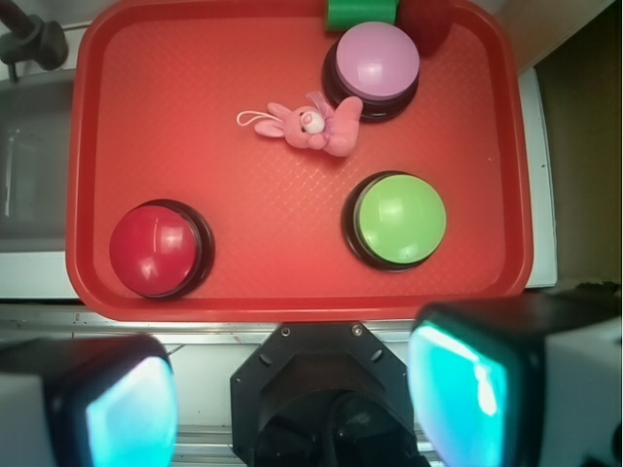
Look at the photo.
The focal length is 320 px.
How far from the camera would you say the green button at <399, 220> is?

252 millimetres

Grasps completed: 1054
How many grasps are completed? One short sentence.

1054 grasps have been completed.

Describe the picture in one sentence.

A red tray holds a pink plush bunny, some round coloured push buttons and a green object at its top edge, with a gripper's glowing fingers in the foreground.

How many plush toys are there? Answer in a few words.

Just one plush toy.

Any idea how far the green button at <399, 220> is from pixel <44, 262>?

317 millimetres

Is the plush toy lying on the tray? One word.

Yes

